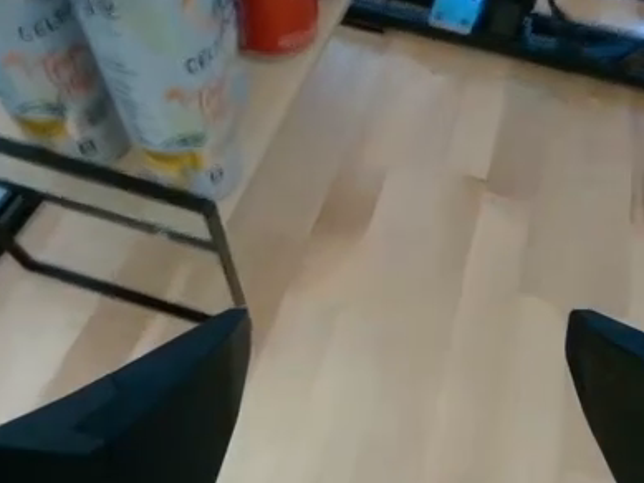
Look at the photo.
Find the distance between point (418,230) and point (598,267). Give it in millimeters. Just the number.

164

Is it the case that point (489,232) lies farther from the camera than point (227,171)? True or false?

True

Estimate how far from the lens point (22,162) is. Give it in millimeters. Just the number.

323

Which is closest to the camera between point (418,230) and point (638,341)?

point (638,341)

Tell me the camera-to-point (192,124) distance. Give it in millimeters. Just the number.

263

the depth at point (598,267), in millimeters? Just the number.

463

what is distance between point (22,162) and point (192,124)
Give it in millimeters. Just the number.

128

